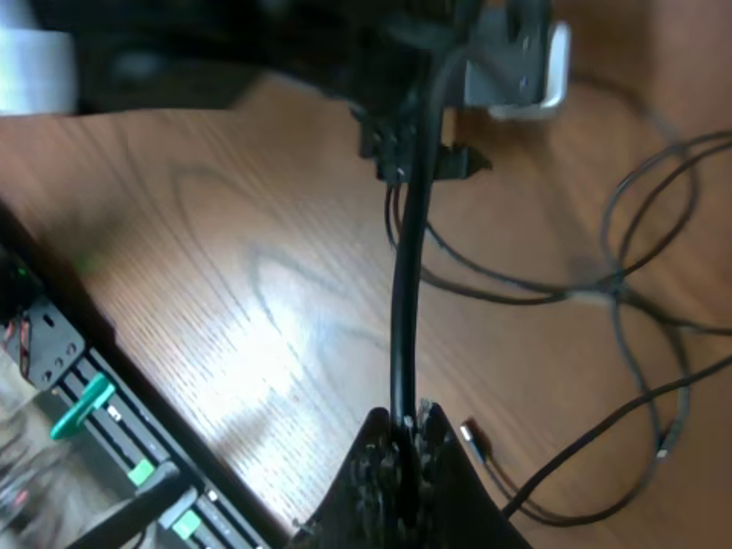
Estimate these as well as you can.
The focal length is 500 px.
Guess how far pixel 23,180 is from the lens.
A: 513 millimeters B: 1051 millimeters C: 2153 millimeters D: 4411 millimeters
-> A
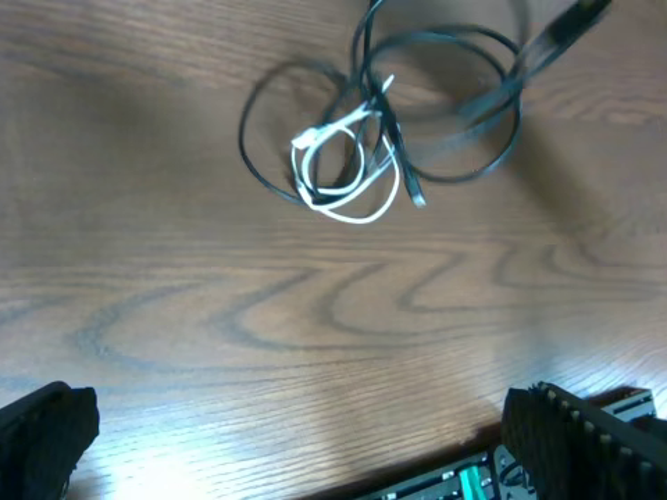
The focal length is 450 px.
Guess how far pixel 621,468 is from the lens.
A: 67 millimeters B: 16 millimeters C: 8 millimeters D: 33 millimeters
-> A
